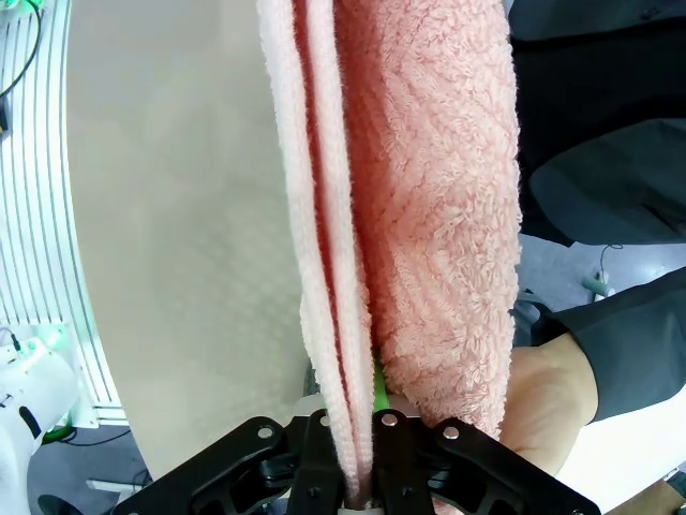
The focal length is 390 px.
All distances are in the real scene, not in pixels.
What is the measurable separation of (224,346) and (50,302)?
1.308 ft

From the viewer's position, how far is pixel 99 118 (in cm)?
39.2

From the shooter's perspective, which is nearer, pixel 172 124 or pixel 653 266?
pixel 172 124

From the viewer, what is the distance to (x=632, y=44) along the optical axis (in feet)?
0.849

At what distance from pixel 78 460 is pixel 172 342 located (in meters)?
1.872

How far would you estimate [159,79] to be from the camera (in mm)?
395

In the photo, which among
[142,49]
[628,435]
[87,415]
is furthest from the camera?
[628,435]

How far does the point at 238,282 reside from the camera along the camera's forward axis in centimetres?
47.8

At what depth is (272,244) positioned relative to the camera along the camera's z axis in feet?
1.550

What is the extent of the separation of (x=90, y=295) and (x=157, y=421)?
0.215 m

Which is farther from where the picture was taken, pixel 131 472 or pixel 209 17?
pixel 131 472

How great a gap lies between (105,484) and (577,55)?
8.078 ft

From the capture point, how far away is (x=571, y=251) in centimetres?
160.4

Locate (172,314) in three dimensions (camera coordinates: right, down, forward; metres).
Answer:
(-0.227, 0.066, 0.474)

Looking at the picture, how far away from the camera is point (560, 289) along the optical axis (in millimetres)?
1650

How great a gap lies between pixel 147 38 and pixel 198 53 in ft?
0.245

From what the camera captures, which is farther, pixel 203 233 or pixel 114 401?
pixel 114 401

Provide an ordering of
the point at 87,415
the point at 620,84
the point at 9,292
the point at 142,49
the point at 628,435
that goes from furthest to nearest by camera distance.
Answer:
the point at 628,435 → the point at 87,415 → the point at 9,292 → the point at 142,49 → the point at 620,84

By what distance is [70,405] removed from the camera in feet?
1.937

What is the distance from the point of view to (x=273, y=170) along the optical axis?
0.448 m

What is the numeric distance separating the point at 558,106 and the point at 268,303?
0.434 metres

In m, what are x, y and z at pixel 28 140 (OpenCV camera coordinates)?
(-0.561, -0.222, 0.498)

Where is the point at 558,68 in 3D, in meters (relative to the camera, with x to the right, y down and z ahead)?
(0.255, -0.234, 0.371)
